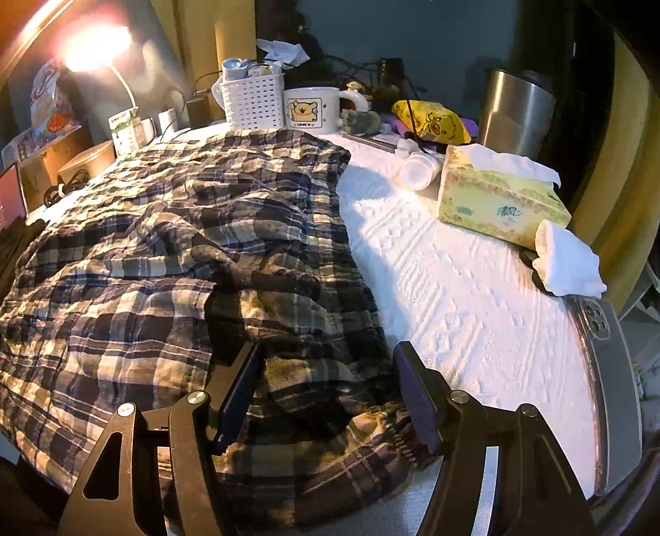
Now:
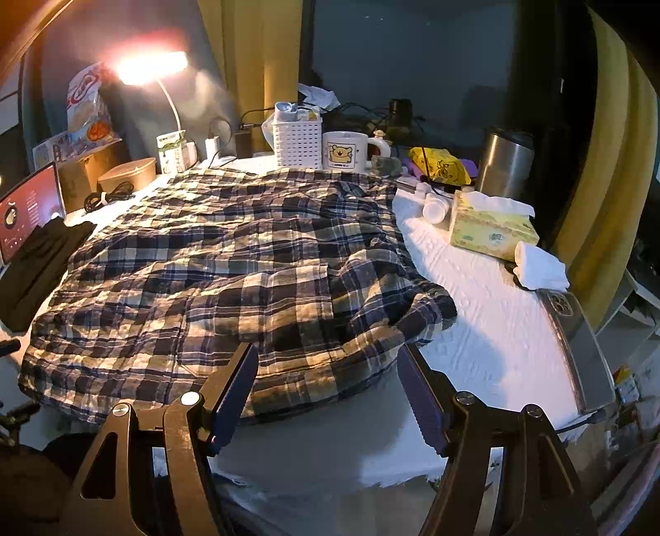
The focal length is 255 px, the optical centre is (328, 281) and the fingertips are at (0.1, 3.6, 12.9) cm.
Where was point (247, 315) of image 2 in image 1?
[110, 354]
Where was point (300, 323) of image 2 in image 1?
[156, 387]
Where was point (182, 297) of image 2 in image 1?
[73, 313]
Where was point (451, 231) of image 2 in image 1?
[439, 200]
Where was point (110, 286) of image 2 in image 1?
[31, 295]
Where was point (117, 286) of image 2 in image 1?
[34, 295]
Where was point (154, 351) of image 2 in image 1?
[41, 382]
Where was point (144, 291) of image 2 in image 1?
[51, 301]
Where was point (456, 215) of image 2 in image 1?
[447, 177]
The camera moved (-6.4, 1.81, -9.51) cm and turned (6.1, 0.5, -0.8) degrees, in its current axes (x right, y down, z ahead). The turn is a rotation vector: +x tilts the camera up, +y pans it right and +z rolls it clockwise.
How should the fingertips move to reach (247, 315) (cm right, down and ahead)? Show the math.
Match in image 1: (110, 354)
Lens distortion: too large to triangulate
Depth by eye: about 19.1 cm
Right of the camera: about -6.3 cm
Down from the camera: about 2.7 cm
From the fingertips = (right, down, depth) - fingertips = (-6.3, 2.7, 19.1) - (0.1, 3.6, 12.9) = (-6.4, -0.9, 6.2) cm
Between the fingers? no
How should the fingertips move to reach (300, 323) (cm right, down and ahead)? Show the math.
Match in image 1: (156, 387)
Lens distortion: too large to triangulate
Depth by eye: about 18.1 cm
Right of the camera = (x - centre x) * depth / focal length = (300 - 328) * 18.1 / 255 = -2.0 cm
Down from the camera = (y - centre y) * depth / focal length = (323 - 281) * 18.1 / 255 = 3.0 cm
From the fingertips = (right, down, depth) - fingertips = (-2.0, 3.0, 18.1) - (0.1, 3.6, 12.9) = (-2.1, -0.6, 5.2) cm
Between the fingers? no
